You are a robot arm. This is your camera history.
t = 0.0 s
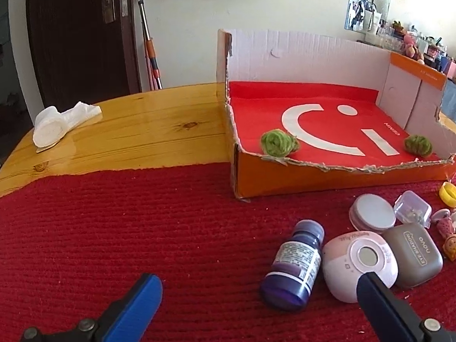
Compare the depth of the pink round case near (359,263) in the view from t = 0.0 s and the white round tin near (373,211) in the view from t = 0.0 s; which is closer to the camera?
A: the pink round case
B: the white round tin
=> A
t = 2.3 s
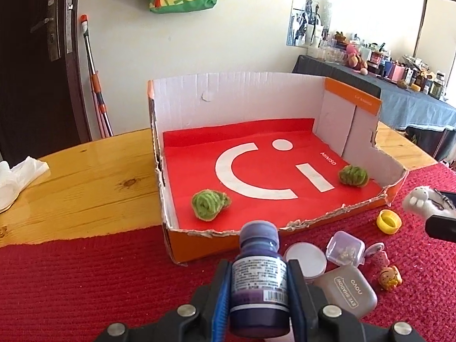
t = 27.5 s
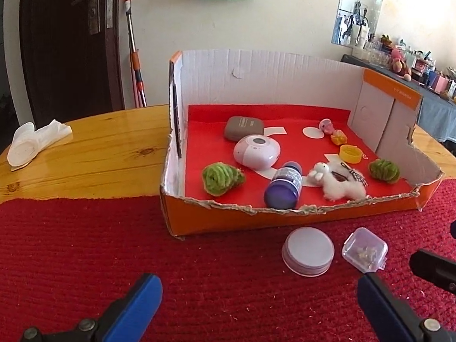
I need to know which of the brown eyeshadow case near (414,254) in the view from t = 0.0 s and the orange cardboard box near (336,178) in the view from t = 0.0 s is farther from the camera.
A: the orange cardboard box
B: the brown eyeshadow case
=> A
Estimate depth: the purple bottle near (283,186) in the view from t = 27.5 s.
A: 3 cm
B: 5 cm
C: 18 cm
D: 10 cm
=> C
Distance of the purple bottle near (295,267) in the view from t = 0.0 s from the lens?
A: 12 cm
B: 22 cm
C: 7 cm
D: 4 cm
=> A
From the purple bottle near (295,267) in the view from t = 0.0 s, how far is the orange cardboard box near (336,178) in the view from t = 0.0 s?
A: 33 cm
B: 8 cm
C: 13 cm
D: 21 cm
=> B
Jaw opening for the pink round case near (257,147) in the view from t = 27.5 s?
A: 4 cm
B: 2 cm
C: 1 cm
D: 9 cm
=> A
